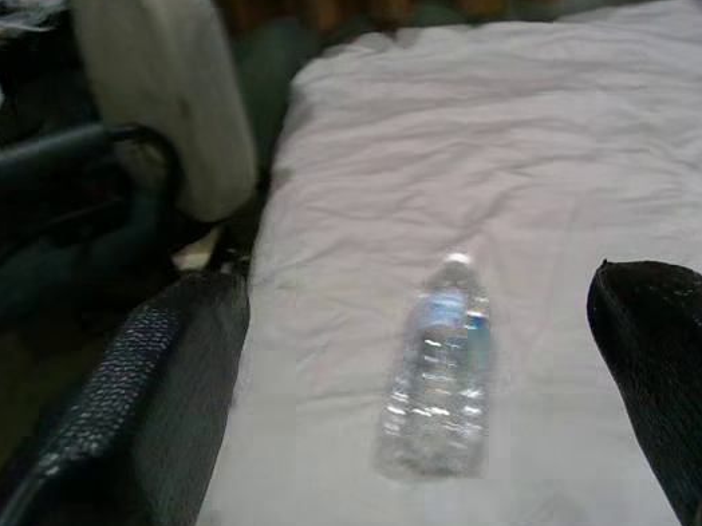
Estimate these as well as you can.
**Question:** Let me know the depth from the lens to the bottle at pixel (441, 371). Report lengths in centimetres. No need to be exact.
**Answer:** 44 cm

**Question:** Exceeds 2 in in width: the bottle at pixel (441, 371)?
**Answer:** yep

